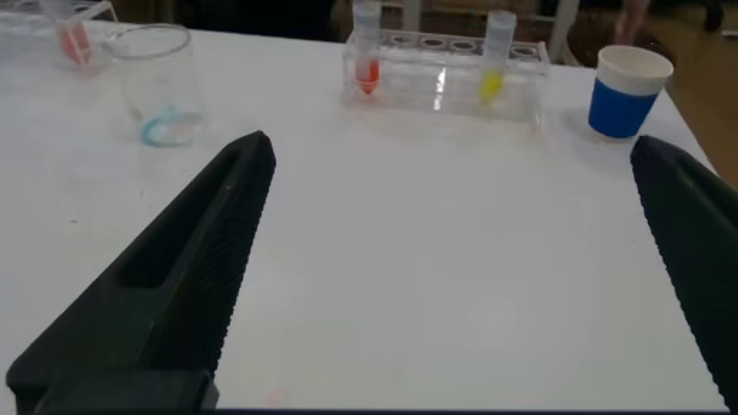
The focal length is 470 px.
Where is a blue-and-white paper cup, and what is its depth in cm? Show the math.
Position in the image: (632, 70)
Edge pixels: (623, 137), (639, 47)
Apparent size = sqrt((639 - 623)^2 + (137 - 47)^2) = 91 px
Real size ≈ 10.3 cm
Distance from the camera = focal length * real size / apparent size = 470 * 10.3 / 91 = 53.2 cm
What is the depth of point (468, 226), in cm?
42.9
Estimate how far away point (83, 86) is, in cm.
57.8
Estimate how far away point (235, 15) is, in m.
1.126
